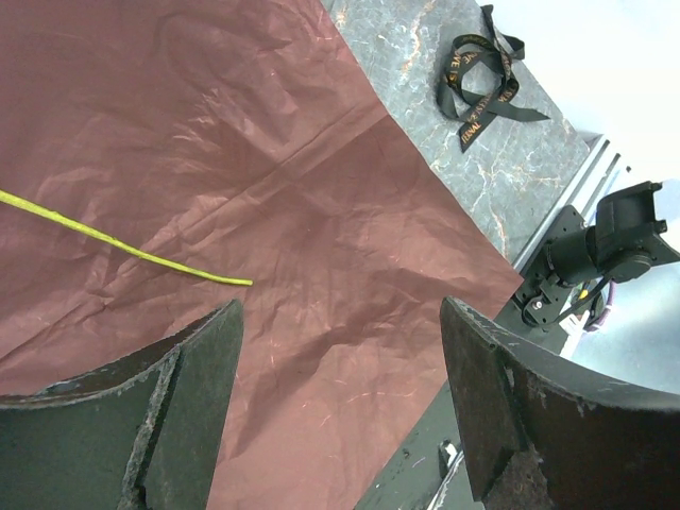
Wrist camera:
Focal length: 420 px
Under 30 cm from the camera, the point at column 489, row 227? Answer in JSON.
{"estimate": false}

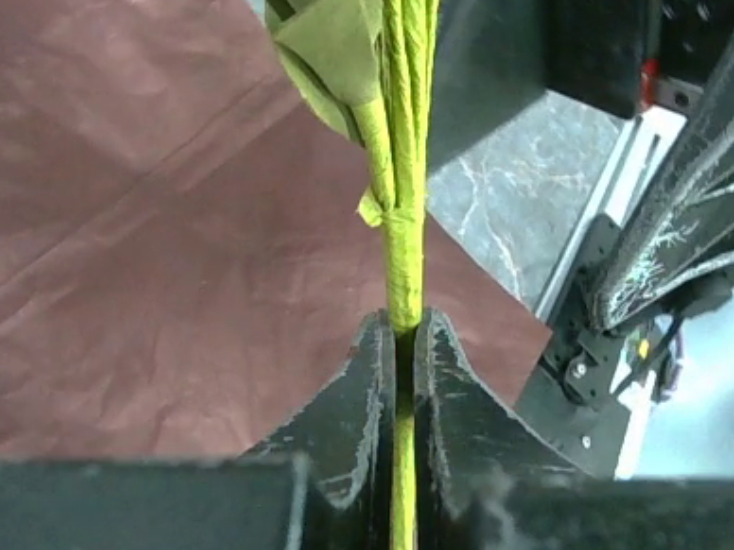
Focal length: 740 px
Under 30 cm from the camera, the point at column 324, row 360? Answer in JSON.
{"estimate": false}

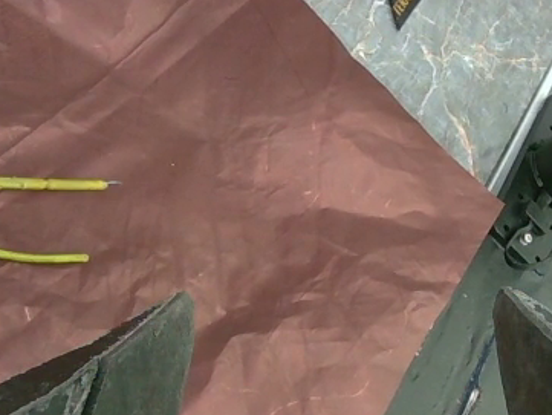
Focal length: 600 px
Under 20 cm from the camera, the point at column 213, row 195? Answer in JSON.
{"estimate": false}

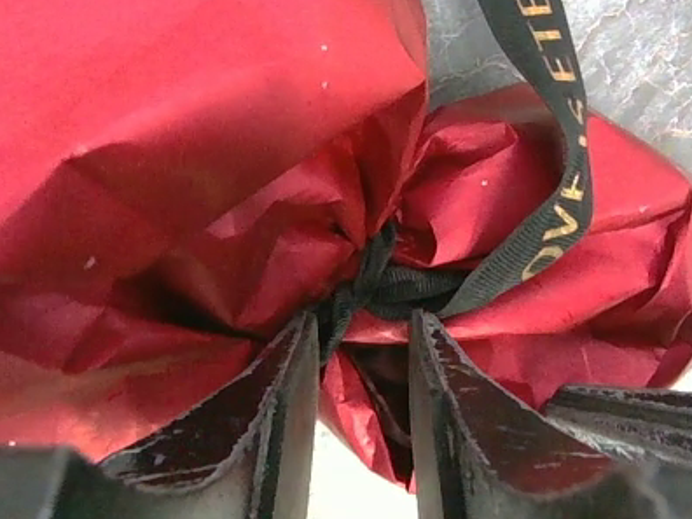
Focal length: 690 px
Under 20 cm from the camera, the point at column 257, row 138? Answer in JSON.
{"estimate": true}

